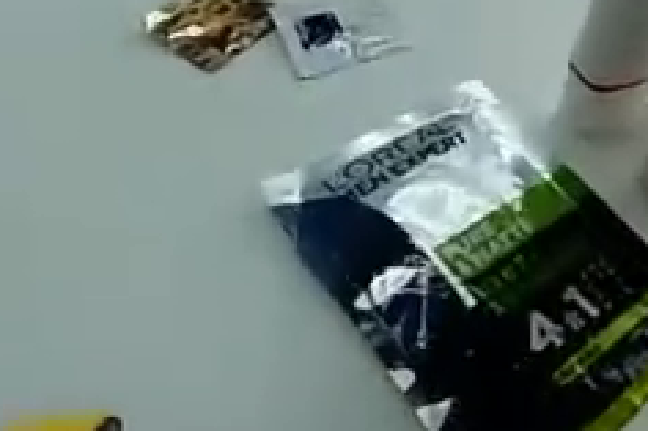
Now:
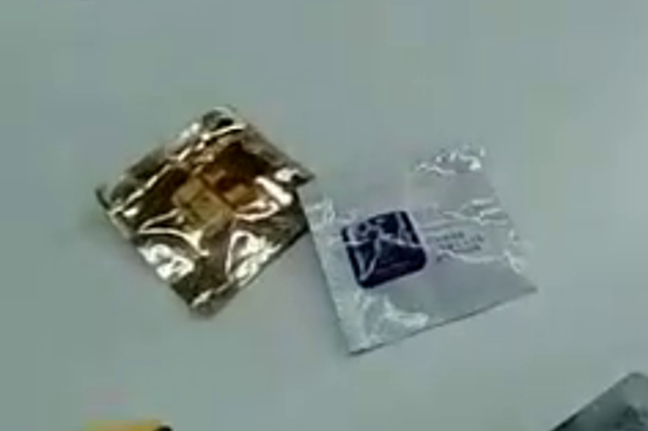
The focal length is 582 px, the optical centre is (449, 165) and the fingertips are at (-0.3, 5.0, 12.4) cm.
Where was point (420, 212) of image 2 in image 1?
[341, 13]
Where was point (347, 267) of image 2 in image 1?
[297, 40]
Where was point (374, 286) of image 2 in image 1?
[313, 46]
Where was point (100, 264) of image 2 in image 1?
[142, 57]
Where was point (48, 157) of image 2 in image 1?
[98, 12]
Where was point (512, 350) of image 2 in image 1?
[398, 73]
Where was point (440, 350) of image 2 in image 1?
[354, 76]
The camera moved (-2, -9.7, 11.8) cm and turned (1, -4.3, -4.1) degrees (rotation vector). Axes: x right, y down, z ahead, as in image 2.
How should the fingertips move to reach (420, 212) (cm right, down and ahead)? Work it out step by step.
Same point in image 1: (341, 13)
Lens distortion: small
Without the rotation = (341, 13) rotated by (-1, 4.3, 4.1) degrees = (397, 20)
Shift in y = 20 - 212 = -192 px
Pixels from centre = 20 - 165 = -145 px
Depth = (focal length × move down - pixels from centre × move ahead) / shift = (582 × (-9.7) - (-145) × 11.8) / (-192) = (-5645.4 - (-1711)) / (-192) = -3934.4 / (-192) = 20.5 cm
Right of the camera = (x - centre x) × depth / focal length = (420 - 449) × 20.5 / 582 = -1.0 cm
Down from the camera = (y - centre y) × depth / focal length = (212 - 165) × 20.5 / 582 = 1.7 cm
From the fingertips = (right, down, depth) - fingertips = (-1.0, 1.7, 20.5) - (-0.3, 5.0, 12.4) = (-0.7, -3.3, 8.1) cm
Between the fingers? no
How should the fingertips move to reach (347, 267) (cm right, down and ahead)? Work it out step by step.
Same point in image 1: (297, 40)
Lens distortion: small
Without the rotation = (297, 40) rotated by (-1, 4.3, 4.1) degrees = (352, 44)
Shift in y = 44 - 267 = -223 px
Pixels from centre = 44 - 165 = -121 px
Depth = (focal length × move down - pixels from centre × move ahead) / shift = (582 × (-9.7) - (-121) × 11.8) / (-223) = (-5645.4 - (-1427.8)) / (-223) = -4217.6 / (-223) = 18.9 cm
Right of the camera = (x - centre x) × depth / focal length = (347 - 449) × 18.9 / 582 = -3.3 cm
Down from the camera = (y - centre y) × depth / focal length = (267 - 165) × 18.9 / 582 = 3.3 cm
From the fingertips = (right, down, depth) - fingertips = (-3.3, 3.3, 18.9) - (-0.3, 5.0, 12.4) = (-3.0, -1.7, 6.5) cm
Between the fingers? no
